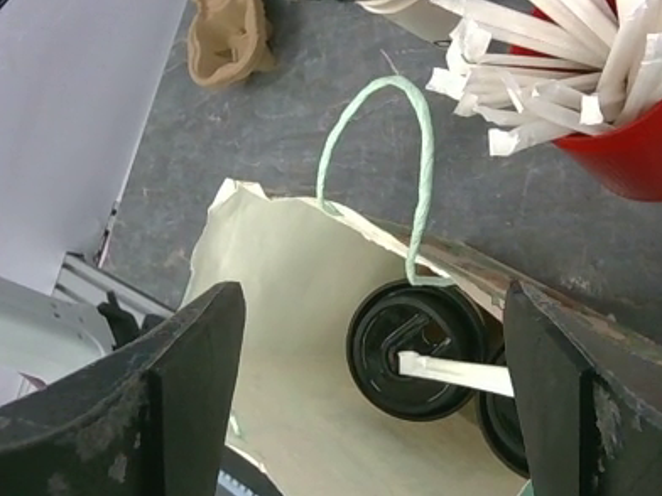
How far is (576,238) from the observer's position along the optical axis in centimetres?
50.1

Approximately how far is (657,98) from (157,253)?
62.4cm

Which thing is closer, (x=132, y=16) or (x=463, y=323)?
(x=463, y=323)

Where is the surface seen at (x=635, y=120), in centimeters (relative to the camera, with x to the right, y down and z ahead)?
(16.3, -6.8, 33.7)

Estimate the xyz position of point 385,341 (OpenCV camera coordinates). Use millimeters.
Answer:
(34, 57, 408)

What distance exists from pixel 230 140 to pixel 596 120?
1.758ft

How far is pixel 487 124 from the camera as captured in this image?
1.852 feet

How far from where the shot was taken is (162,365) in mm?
100

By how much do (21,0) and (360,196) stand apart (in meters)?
0.497

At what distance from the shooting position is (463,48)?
0.345m

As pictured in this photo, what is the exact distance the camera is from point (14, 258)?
2.919 feet

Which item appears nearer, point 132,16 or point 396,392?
point 396,392

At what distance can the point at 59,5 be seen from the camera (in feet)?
2.731

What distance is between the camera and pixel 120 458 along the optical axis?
0.270ft

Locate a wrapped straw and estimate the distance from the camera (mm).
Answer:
(456,375), 331 mm

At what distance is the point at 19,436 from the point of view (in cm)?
7.3

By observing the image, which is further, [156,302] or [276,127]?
[156,302]
